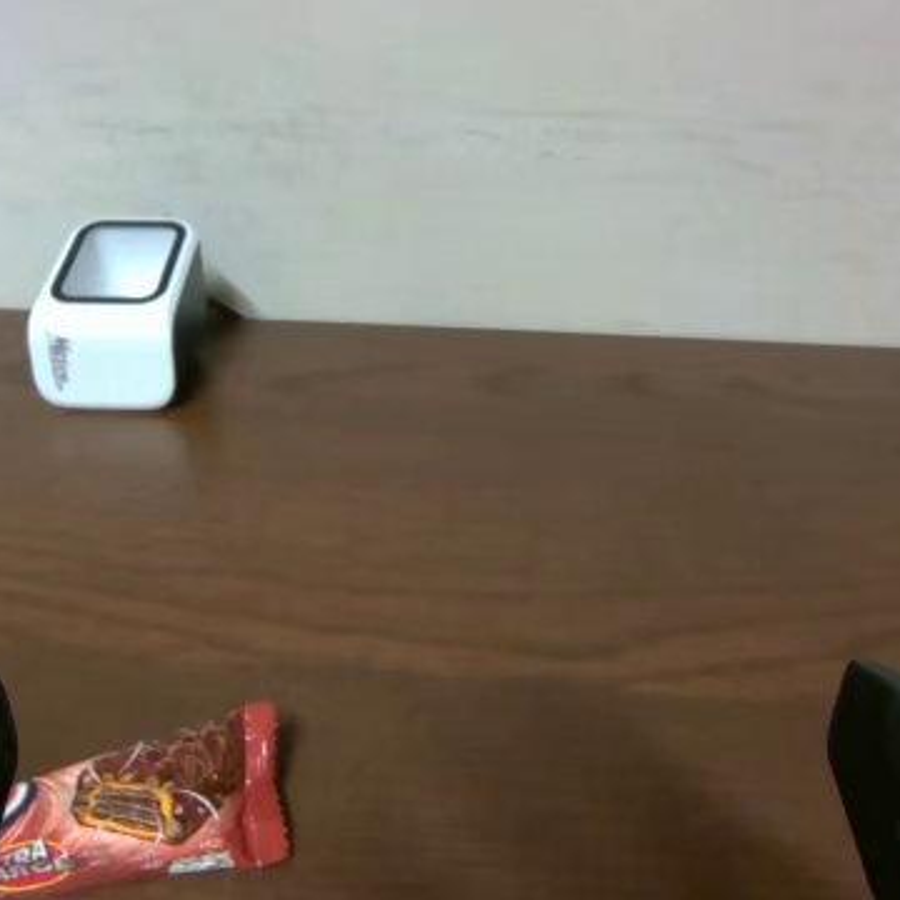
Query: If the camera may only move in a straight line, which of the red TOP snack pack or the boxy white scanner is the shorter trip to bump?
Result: the red TOP snack pack
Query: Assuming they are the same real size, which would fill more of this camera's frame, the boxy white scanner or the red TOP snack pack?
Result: the red TOP snack pack
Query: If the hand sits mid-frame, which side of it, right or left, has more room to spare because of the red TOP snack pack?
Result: right
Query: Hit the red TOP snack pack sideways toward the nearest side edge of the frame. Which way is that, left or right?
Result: left
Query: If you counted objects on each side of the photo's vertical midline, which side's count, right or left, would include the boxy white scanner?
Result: left
